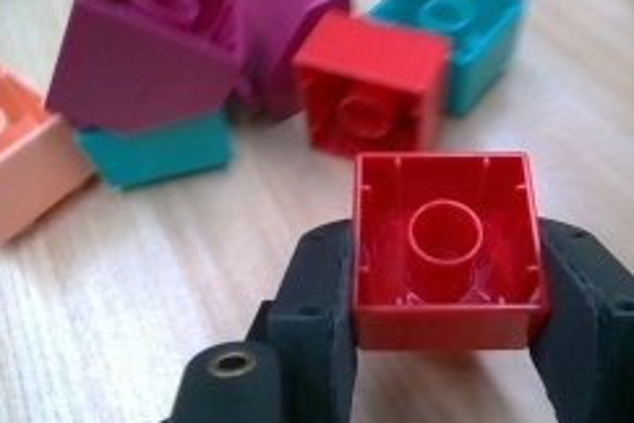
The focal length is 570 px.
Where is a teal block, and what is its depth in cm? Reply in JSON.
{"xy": [183, 147], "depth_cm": 13.6}
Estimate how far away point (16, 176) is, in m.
0.124
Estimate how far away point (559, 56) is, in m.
0.173
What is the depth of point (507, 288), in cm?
9.3
